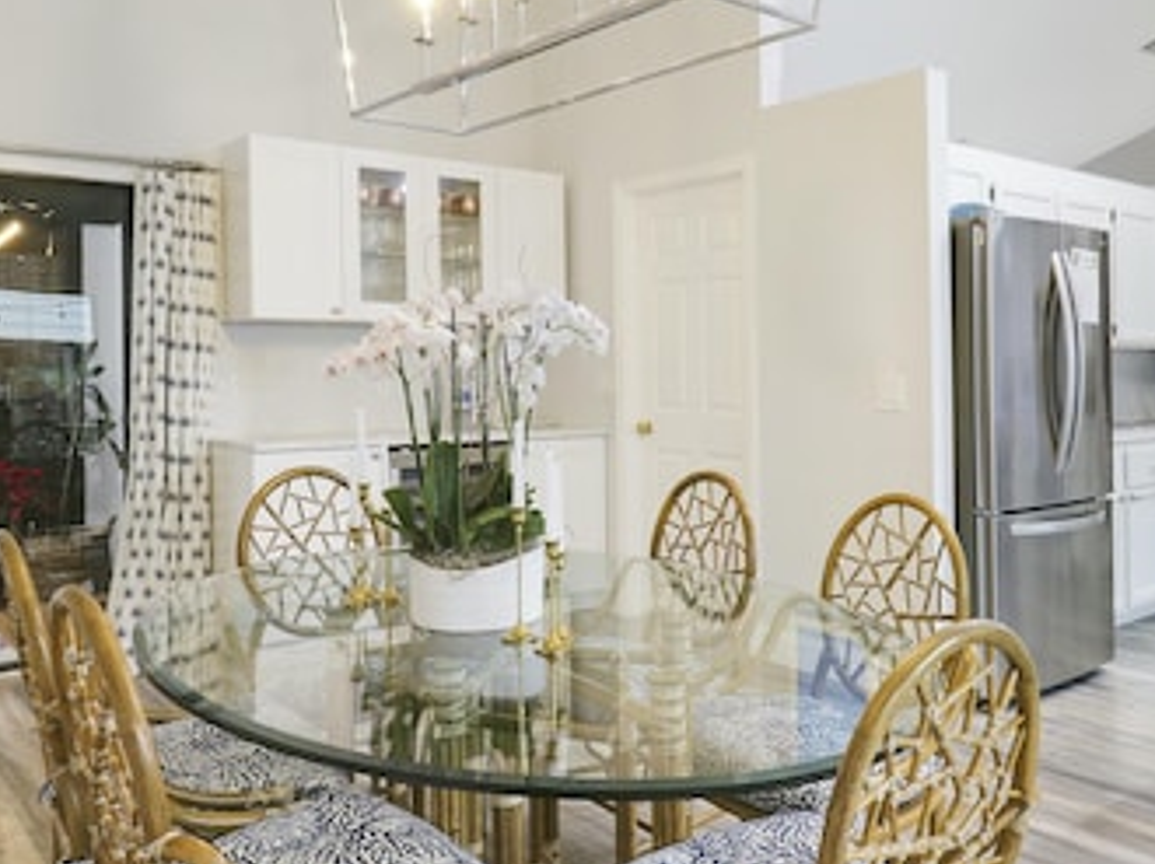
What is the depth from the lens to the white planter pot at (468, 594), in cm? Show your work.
Edges: (407, 603), (544, 585)
Real span across the view ~ 27.9 cm
Apparent span = sqrt((544 - 407)**2 + (603 - 585)**2) = 138 px
Focal length ~ 1140 px
Depth = focal length * real span / apparent span = 1140 * 27.9 / 138 = 230.5 cm
